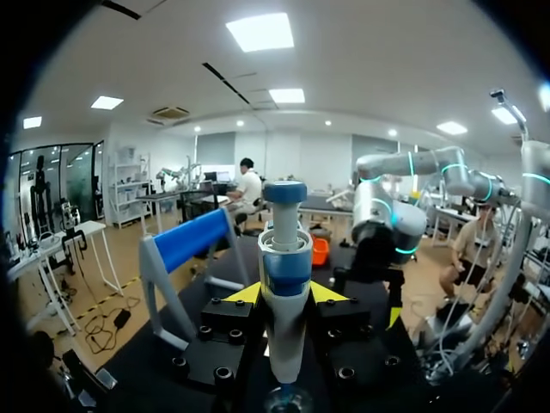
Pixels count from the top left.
In this image, the depth of the surface at (408, 281) is roughly 1.8 m.
The surface at (153, 188) appears at a camera distance of 4.2 m.
Straight-line distance, the surface at (256, 133) to the pipette at (284, 258): 6.0 m.
The surface at (402, 136) lies at roughly 4.1 m from the camera.
The range offset of the surface at (223, 152) beyond the surface at (278, 101) is 2.6 m.
Depth-wise, of the pipette at (284, 258) and the surface at (256, 133), the nearer is the pipette at (284, 258).
From where the picture was taken, the surface at (243, 62) is about 1.7 m away.
As the crow flies, the surface at (153, 188) to the surface at (243, 62) is 4.2 m.
